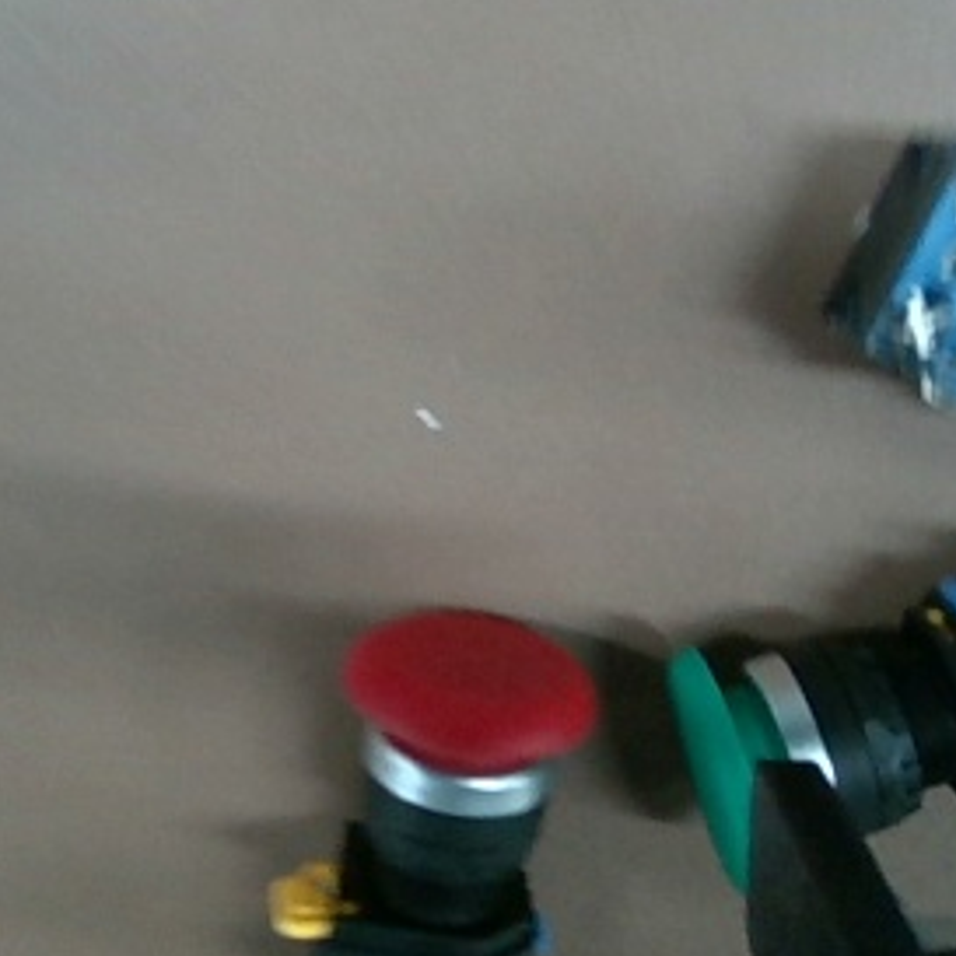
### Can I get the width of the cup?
Not in view.

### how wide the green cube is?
Not visible.

